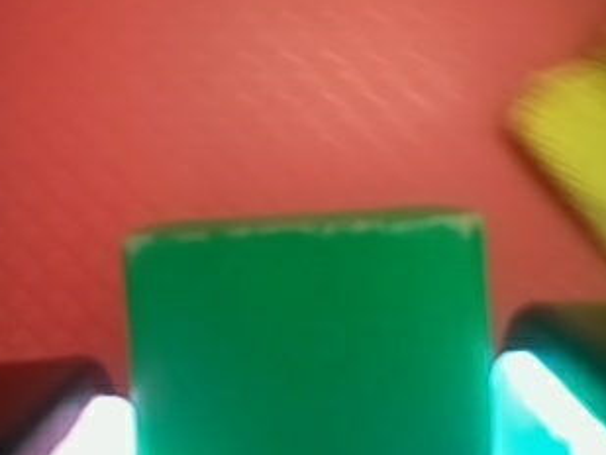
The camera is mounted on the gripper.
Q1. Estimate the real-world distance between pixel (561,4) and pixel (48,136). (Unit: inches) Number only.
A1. 5.6

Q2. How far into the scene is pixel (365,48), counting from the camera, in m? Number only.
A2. 0.170

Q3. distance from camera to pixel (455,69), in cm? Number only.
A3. 17.0

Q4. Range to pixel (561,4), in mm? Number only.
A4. 169

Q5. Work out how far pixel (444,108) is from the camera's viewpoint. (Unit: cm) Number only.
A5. 17.1

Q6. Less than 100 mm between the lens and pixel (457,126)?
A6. nope

